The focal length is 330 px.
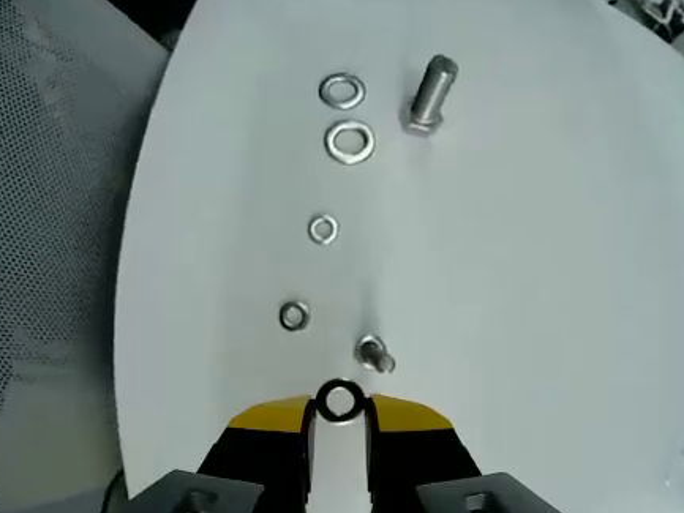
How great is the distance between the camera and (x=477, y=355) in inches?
8.25

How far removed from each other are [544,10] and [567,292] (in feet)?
1.20

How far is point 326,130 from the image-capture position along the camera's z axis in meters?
0.23

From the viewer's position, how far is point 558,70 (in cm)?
26.2

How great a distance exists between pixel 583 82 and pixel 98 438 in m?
0.61

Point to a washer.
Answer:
(340, 401)

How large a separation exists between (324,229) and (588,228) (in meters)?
0.23

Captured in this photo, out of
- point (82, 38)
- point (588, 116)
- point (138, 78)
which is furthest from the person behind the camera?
point (588, 116)

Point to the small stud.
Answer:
(372, 352)

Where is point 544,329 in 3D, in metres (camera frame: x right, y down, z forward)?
(0.152, 0.055, 0.214)

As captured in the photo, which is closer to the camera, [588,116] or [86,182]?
[86,182]

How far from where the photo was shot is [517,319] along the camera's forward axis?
215 millimetres

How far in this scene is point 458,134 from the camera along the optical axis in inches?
9.35

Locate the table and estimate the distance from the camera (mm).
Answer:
(558,188), 235 mm

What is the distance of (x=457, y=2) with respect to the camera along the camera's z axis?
271 mm

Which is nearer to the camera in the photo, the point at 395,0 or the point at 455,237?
the point at 455,237

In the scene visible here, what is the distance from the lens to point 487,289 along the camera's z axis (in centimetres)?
21.7

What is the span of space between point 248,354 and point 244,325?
0.02 meters

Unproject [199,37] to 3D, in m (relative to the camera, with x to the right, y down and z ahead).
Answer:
(-0.136, -0.213, 0.250)

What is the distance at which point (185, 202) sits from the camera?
220 millimetres
